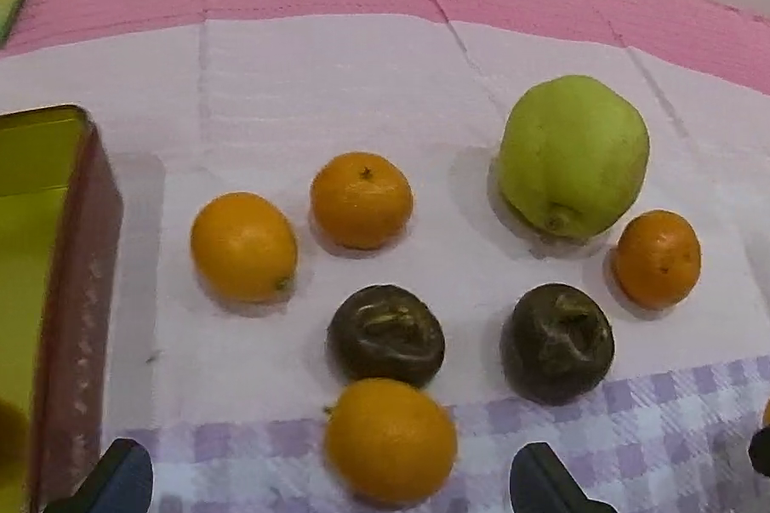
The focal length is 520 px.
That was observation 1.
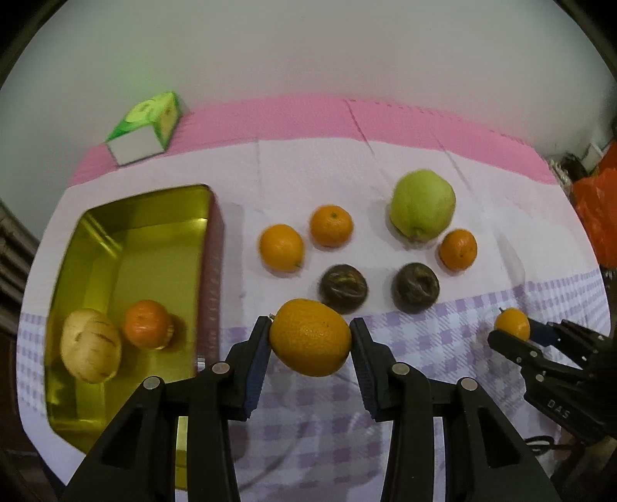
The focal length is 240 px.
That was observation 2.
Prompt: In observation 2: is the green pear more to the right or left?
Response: right

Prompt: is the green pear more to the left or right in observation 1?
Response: right

